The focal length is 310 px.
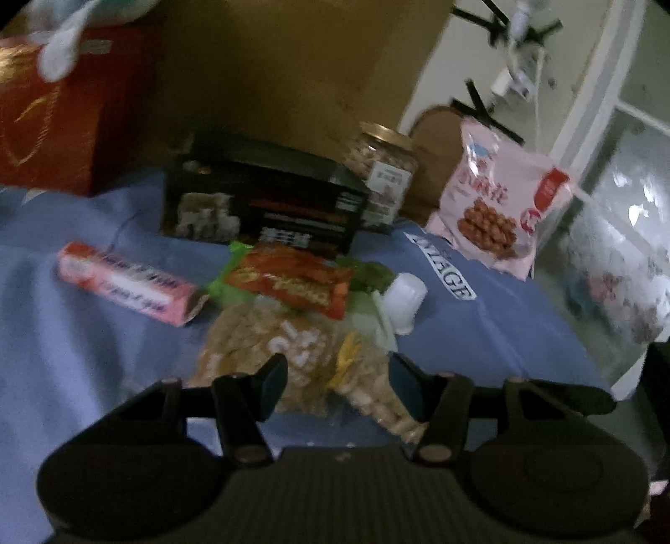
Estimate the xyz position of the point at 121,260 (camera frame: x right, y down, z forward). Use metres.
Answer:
(-0.155, -0.019, 0.178)

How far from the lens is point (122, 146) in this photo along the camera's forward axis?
0.314 m

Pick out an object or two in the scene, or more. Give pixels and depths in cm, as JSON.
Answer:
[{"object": "blue cloth", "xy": [84, 335], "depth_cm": 13.8}]

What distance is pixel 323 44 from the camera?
0.340 metres

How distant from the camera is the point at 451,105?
45.6 centimetres

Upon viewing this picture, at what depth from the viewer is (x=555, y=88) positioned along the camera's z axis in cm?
46.8

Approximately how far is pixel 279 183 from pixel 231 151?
0.128 metres

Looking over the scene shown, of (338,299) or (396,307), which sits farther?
(396,307)

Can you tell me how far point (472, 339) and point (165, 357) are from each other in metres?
0.278

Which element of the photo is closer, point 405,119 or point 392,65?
point 392,65

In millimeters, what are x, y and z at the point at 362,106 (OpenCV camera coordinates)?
(29, -279, 423)

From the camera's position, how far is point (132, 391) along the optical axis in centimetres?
13.2

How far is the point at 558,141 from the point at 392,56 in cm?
47.1

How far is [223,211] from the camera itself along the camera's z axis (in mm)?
265

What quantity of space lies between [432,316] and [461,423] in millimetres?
245

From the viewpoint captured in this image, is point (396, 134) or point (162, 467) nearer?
point (162, 467)

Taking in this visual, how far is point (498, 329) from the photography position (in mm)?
329

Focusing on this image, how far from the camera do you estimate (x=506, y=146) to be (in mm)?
437
